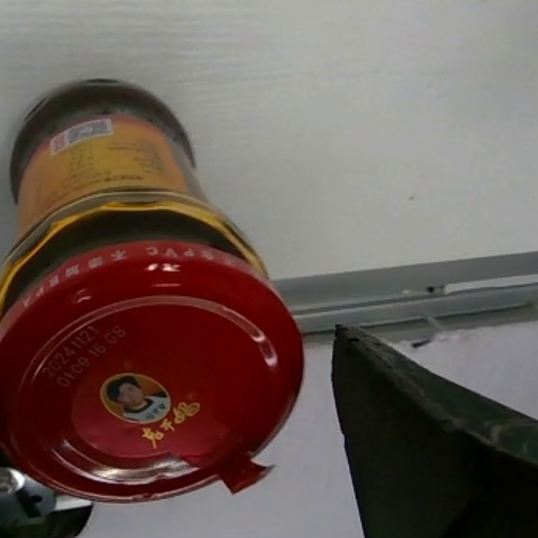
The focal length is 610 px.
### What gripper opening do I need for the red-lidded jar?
59 millimeters

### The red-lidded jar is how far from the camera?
116 millimeters

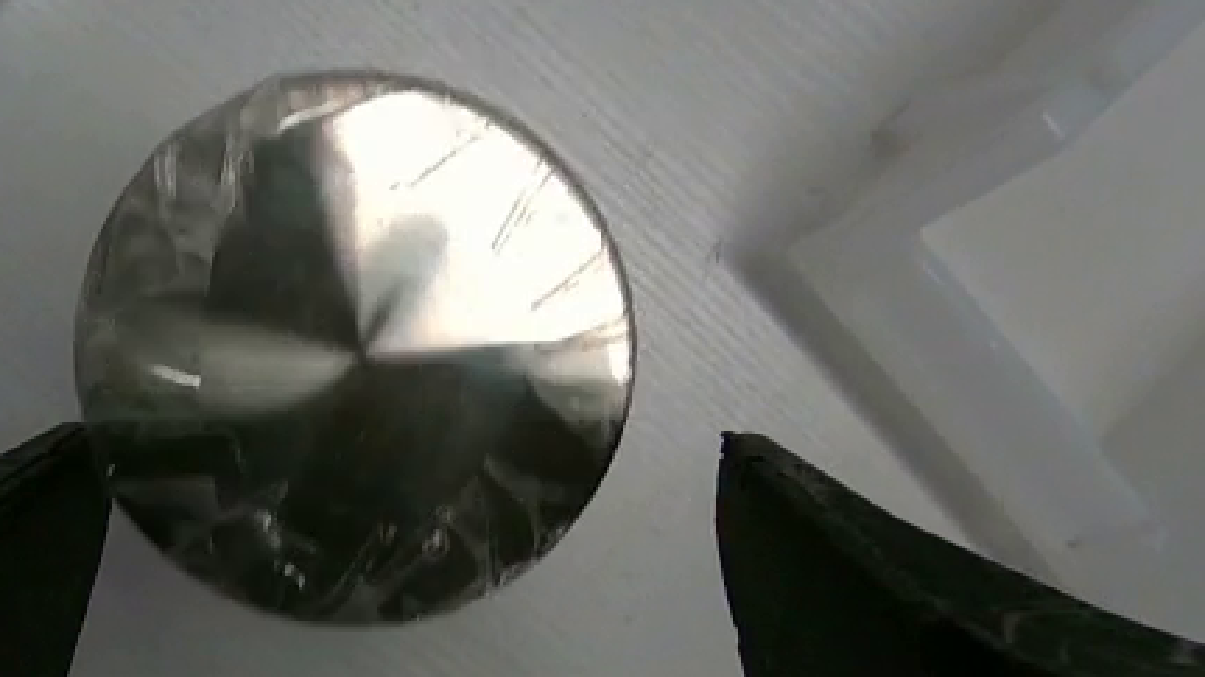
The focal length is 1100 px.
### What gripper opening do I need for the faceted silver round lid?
62 millimeters

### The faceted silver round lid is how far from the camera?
122 millimeters

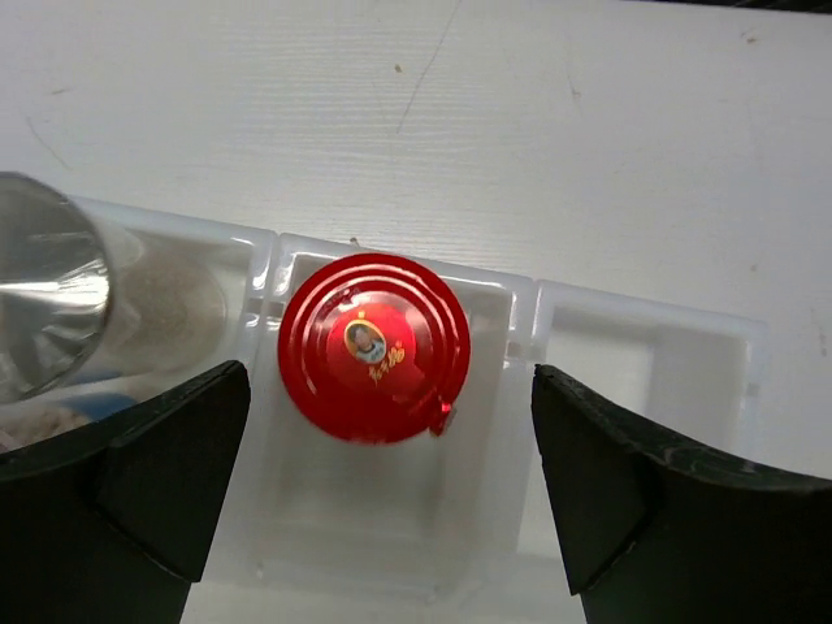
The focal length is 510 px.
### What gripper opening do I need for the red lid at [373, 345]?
63 millimeters

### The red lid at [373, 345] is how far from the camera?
167 millimeters

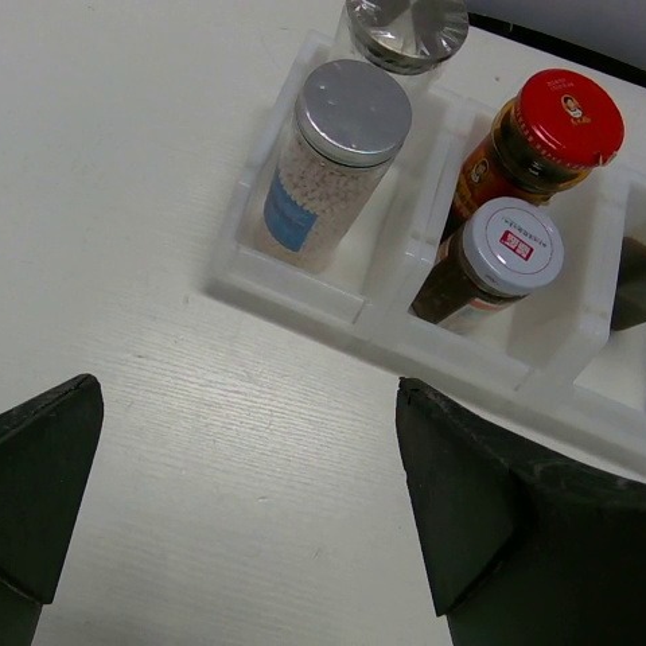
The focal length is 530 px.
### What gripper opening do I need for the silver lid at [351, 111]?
55 millimeters

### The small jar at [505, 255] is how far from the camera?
308 millimeters

